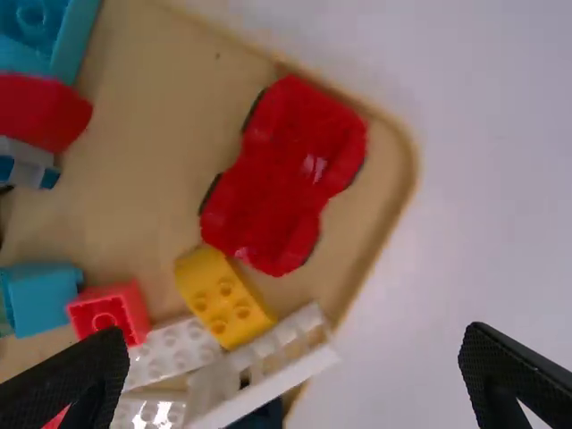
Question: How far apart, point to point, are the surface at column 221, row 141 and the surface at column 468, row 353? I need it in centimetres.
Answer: 15.2

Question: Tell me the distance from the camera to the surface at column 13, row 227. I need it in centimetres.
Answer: 19.9

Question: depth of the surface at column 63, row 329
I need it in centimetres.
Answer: 21.2

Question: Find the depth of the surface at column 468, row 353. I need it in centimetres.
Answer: 9.2

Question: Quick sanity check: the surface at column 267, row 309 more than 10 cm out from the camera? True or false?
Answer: True.

